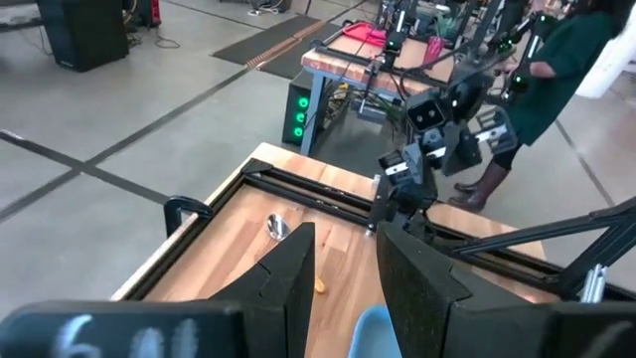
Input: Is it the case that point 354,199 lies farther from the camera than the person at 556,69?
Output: No.
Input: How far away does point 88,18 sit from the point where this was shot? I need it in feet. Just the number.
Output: 9.1
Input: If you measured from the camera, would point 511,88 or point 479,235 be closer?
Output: point 479,235
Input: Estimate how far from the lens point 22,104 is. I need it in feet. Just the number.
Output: 7.5
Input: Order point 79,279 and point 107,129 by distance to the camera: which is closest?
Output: point 79,279
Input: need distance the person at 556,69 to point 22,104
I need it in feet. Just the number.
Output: 11.1
